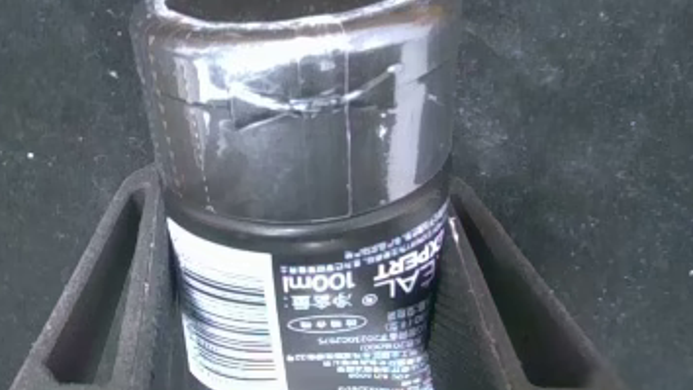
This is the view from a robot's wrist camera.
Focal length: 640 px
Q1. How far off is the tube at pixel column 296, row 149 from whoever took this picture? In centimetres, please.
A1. 8.3 cm from the camera.

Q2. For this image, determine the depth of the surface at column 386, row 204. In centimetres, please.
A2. Maybe 9.0 cm.

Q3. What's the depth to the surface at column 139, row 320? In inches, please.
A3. Looks like 3.2 in.

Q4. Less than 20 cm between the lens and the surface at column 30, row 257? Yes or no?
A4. Yes.

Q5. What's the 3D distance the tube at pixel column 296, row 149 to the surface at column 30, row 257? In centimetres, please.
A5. Estimated: 7.4 cm.

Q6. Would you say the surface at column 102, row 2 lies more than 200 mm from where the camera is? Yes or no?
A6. No.

